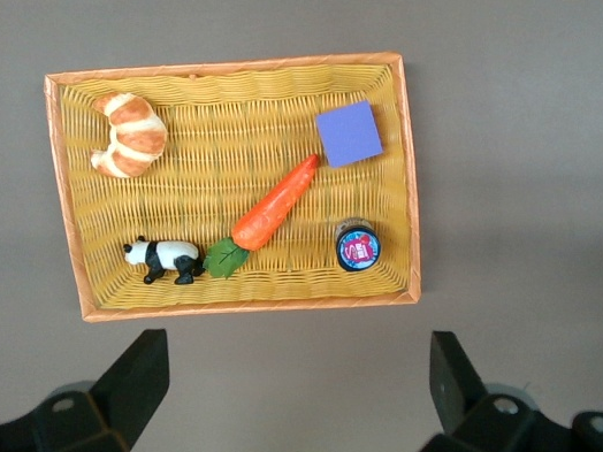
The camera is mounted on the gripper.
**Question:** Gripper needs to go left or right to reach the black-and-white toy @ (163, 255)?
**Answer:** For the black-and-white toy @ (163, 255), it's left.

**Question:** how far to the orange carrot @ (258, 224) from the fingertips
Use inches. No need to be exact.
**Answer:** 14 in from the fingertips.

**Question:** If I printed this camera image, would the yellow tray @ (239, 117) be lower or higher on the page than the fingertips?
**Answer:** In the camera image, the yellow tray @ (239, 117) appears higher than the fingertips.

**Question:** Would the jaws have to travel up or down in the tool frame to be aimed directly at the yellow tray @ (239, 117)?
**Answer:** In gripper coordinates, the vertical direction toward the yellow tray @ (239, 117) is up.

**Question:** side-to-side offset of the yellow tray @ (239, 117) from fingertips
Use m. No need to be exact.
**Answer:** Something like 0.10 m left.

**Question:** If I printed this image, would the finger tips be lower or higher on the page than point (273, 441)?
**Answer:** The finger tips are higher in the image.

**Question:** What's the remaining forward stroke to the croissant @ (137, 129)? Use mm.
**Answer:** Looks like 346 mm.

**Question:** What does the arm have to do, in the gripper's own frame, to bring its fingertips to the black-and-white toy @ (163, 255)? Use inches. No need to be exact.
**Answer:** It's 7 in left, 2 in down and 14 in forward in the gripper's frame.

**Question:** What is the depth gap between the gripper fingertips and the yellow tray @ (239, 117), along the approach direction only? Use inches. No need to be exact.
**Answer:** Something like 16 in.

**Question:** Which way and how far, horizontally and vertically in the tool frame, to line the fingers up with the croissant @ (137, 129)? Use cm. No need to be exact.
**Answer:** In the end effector's frame, pointing the fingers straight at the croissant @ (137, 129) calls for a shift of 20 cm left and 10 cm up.

